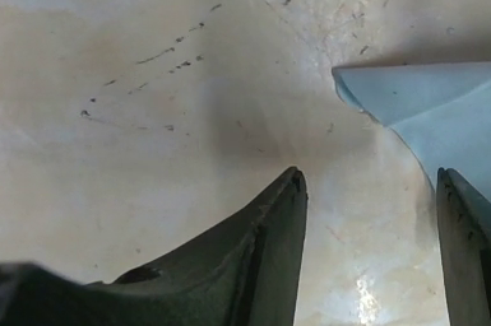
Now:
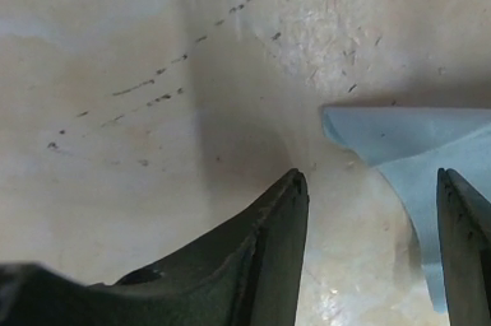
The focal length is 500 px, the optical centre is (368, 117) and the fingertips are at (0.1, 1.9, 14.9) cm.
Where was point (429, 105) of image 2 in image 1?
[439, 62]
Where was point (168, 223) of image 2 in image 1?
[196, 185]
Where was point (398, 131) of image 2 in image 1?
[410, 89]
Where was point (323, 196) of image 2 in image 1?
[341, 158]
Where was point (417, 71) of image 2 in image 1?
[426, 32]
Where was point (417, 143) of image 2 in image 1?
[430, 99]
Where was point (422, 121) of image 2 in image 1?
[433, 78]
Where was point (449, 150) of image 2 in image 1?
[461, 105]
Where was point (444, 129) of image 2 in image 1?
[455, 83]
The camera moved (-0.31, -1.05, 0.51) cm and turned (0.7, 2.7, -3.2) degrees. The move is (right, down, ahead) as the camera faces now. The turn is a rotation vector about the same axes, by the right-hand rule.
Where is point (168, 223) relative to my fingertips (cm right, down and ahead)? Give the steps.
In image 1: (196, 185)
Lens distortion: small
Without the rotation = (196, 185) rotated by (-0.7, -2.7, 3.2) degrees = (165, 182)
Parallax in y = 182 − 223 = -41 px
Pixels from centre = 182 − 117 = 65 px
Depth = (focal length × move down − pixels from centre × move ahead) ÷ parallax = (500 × (-1.05) − 65 × 0.51) ÷ (-41) = (-525 − 33.15) ÷ (-41) = -558.15 ÷ (-41) = 13.6 cm
Right of the camera = (x − centre x) × depth ÷ focal length = (168 − 368) × 13.6 ÷ 500 = -5.4 cm
Down from the camera = (y − centre y) × depth ÷ focal length = (223 − 117) × 13.6 ÷ 500 = 2.9 cm
Offset = (right, down, depth) − fingertips = (-5.4, 2.9, 13.6) − (0.1, 1.9, 14.9) = (-5.5, 1.0, -1.3) cm
Between the fingers? no
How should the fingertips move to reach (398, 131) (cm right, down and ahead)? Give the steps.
In image 1: (410, 89)
Lens distortion: small
Without the rotation = (410, 89) rotated by (-0.7, -2.7, 3.2) degrees = (388, 97)
Parallax in y = 97 − 131 = -34 px
Pixels from centre = 97 − 117 = -20 px
Depth = (focal length × move down − pixels from centre × move ahead) ÷ parallax = (500 × (-1.05) − (-20) × 0.51) ÷ (-34) = (-525 − (-10.2)) ÷ (-34) = -514.8 ÷ (-34) = 15.1 cm
Right of the camera = (x − centre x) × depth ÷ focal length = (398 − 368) × 15.1 ÷ 500 = 0.9 cm
Down from the camera = (y − centre y) × depth ÷ focal length = (131 − 117) × 15.1 ÷ 500 = 0.4 cm
Offset = (right, down, depth) − fingertips = (0.9, 0.4, 15.1) − (0.1, 1.9, 14.9) = (0.8, -1.5, 0.2) cm
Between the fingers? maybe
